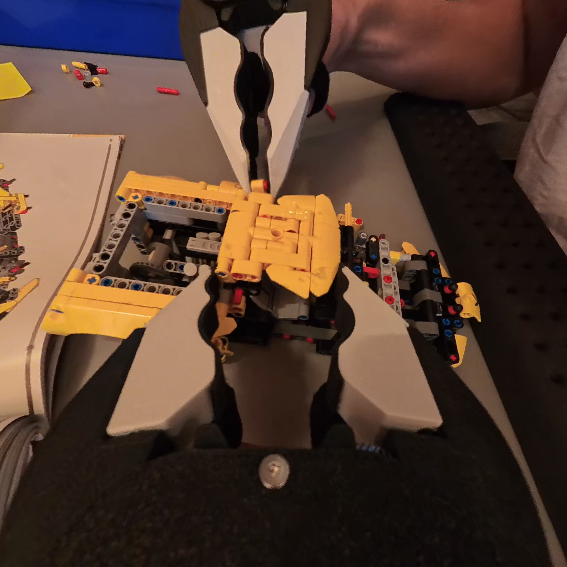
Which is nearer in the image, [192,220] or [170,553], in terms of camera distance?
[170,553]

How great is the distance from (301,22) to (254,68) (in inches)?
1.50

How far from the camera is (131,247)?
0.203 meters

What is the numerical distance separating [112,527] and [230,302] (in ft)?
0.348

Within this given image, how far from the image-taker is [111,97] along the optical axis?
294 mm

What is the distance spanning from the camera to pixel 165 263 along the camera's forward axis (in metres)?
0.162

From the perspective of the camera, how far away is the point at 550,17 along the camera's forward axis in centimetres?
26.4

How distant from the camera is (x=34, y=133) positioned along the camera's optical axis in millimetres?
253

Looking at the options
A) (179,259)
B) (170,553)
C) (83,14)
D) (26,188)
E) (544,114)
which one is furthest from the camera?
(83,14)

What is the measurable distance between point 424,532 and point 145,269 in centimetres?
16.8

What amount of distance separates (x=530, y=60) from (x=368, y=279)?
0.335m

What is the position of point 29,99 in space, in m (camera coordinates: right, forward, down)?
(-0.272, 0.277, -0.196)

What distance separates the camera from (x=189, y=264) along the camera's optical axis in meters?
0.155

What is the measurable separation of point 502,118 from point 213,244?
0.481m

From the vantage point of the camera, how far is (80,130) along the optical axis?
0.263 metres

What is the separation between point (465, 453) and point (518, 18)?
0.428 meters

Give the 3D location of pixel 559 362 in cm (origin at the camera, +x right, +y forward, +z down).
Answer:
(18.0, 17.0, 5.2)

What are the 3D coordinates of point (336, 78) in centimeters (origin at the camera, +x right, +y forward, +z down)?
(7.4, 37.1, -28.5)

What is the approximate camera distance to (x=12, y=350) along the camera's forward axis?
0.446 ft

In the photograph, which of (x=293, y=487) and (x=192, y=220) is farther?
(x=192, y=220)

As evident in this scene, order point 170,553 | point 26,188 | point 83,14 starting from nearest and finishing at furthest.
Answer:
1. point 170,553
2. point 26,188
3. point 83,14

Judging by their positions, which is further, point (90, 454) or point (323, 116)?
point (323, 116)

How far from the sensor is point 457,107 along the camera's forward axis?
12.77 inches
